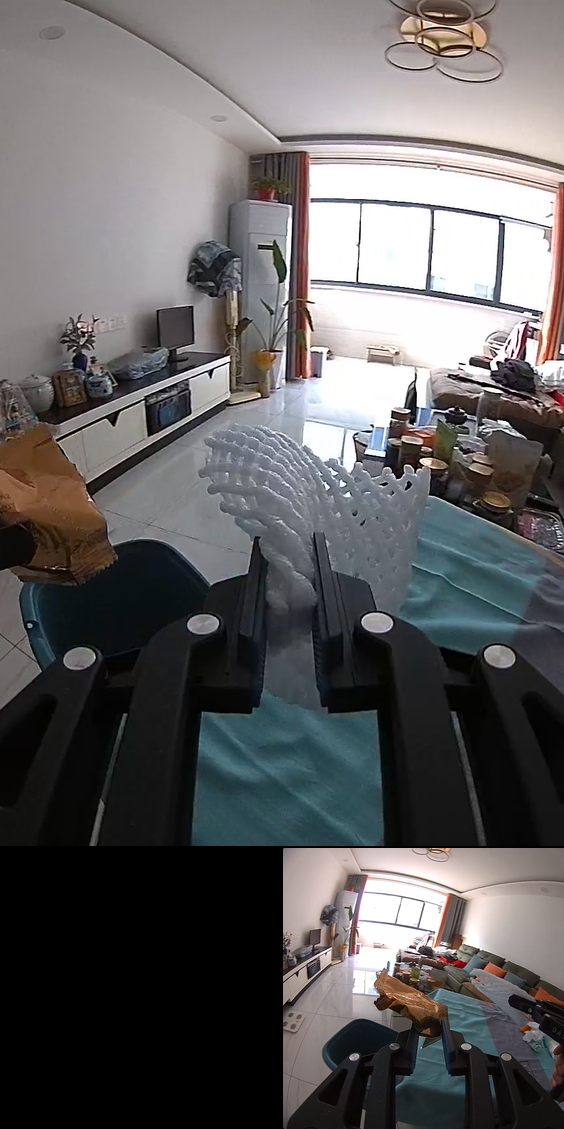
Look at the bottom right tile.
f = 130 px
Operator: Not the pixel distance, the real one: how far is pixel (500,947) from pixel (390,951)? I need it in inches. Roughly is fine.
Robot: 141 inches
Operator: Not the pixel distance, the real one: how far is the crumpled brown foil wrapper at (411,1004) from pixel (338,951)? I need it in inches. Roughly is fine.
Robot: 132 inches
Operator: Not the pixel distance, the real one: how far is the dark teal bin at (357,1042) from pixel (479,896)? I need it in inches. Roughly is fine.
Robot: 151 inches
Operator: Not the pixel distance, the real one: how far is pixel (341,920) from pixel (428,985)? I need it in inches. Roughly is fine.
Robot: 108 inches
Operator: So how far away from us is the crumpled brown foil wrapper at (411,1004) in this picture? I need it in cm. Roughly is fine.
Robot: 10 centimeters
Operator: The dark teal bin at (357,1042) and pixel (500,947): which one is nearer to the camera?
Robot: the dark teal bin at (357,1042)
